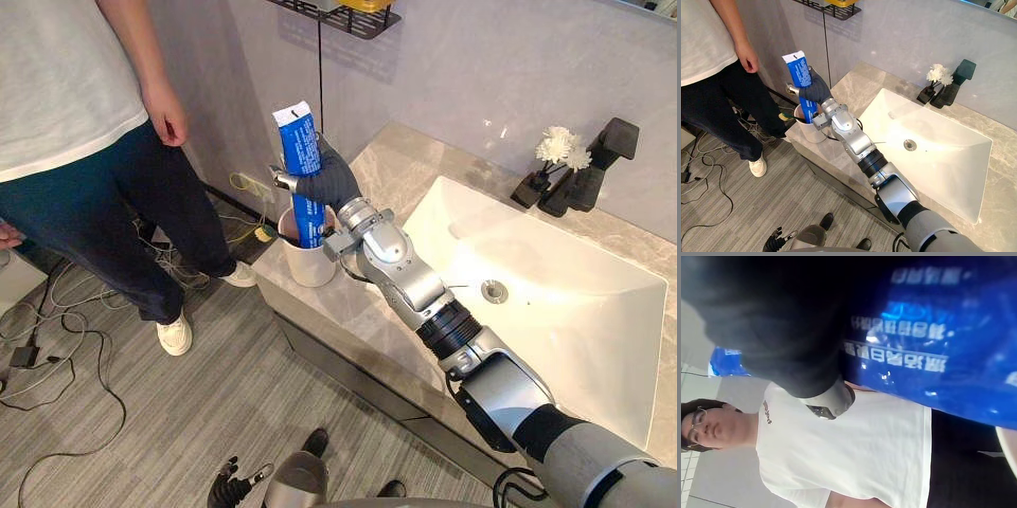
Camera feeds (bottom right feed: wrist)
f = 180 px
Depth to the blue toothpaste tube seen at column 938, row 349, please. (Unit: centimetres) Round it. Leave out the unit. 6
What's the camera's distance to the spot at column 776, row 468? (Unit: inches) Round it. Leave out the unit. 21
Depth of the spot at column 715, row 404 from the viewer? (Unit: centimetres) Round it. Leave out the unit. 57
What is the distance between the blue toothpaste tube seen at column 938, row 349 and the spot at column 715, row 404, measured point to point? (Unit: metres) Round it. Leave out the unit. 0.71
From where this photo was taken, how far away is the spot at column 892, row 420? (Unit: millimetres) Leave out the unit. 538
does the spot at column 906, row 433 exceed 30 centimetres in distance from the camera Yep
